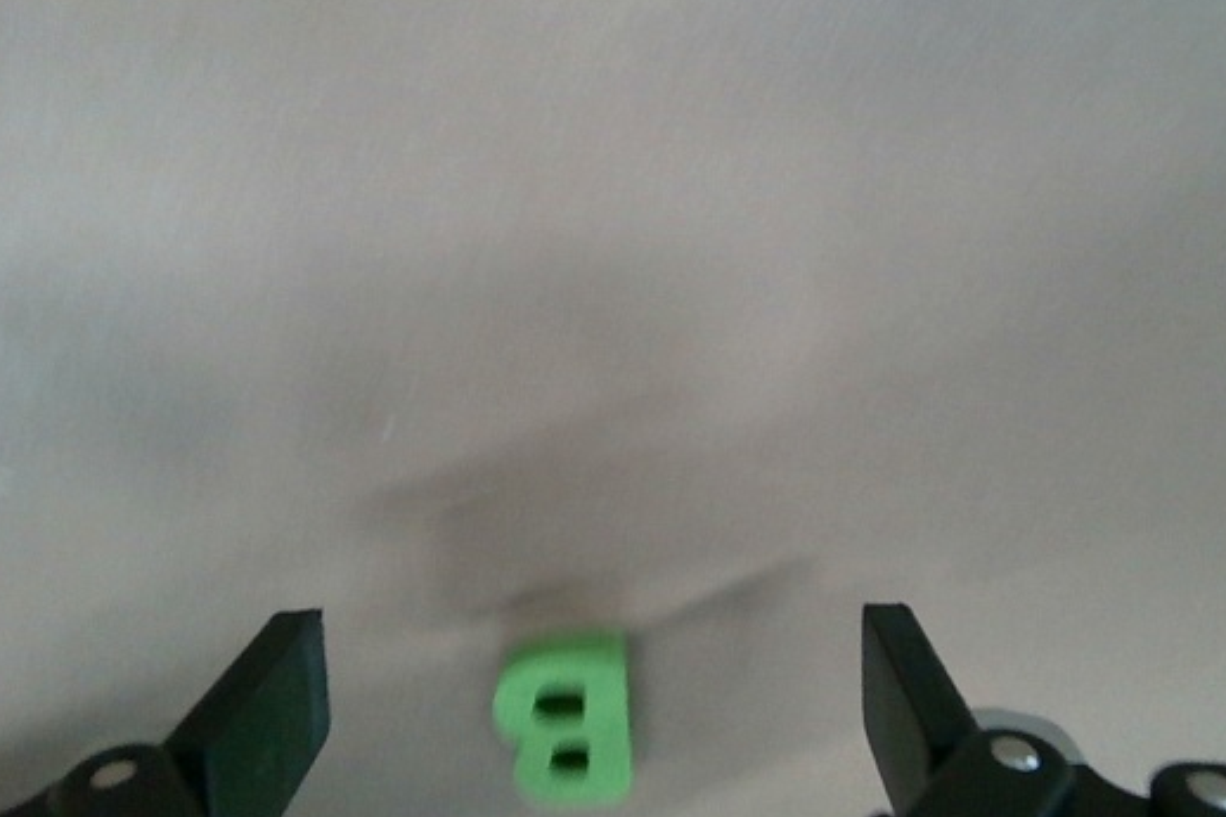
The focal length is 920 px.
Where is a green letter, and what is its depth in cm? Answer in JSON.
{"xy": [562, 690], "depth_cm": 17.2}
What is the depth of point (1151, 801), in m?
0.097
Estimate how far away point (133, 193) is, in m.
0.156
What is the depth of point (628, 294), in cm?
16.6
